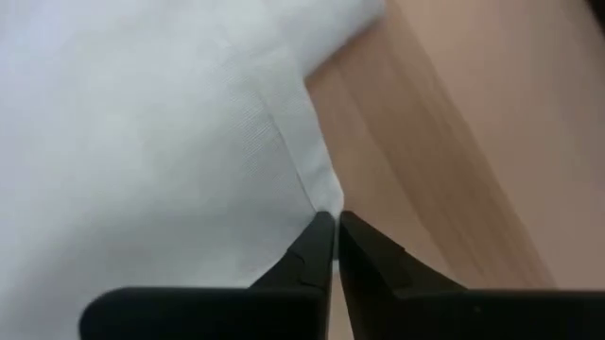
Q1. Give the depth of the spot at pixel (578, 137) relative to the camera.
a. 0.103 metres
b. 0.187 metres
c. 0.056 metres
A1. a

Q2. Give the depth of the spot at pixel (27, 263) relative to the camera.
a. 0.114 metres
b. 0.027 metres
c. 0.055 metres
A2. a

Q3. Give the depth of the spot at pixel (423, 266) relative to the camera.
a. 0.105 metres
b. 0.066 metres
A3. b

